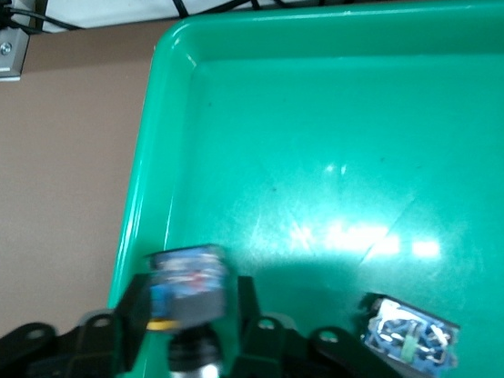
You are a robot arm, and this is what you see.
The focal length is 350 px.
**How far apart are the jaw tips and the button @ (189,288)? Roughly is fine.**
It measures 12 mm.

